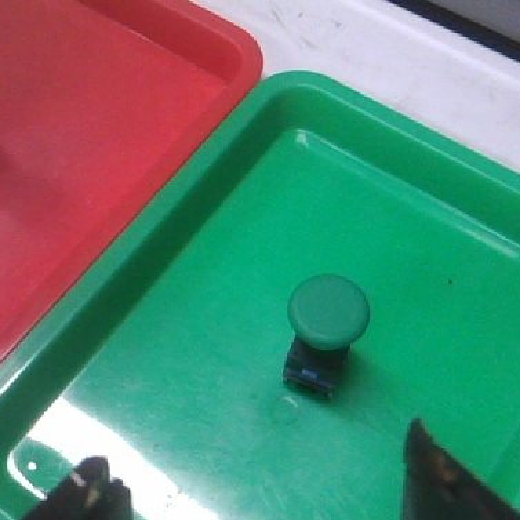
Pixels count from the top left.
Q1. Would the NumPy slice img[:, img.shape[1] // 2:] include the part of the red tray at column 90, row 97?
A) yes
B) no
A1. B)

Q2. The red tray at column 90, row 97 lands on which side, right or left, if the image is flipped side-to-side?
A) right
B) left
A2. A)

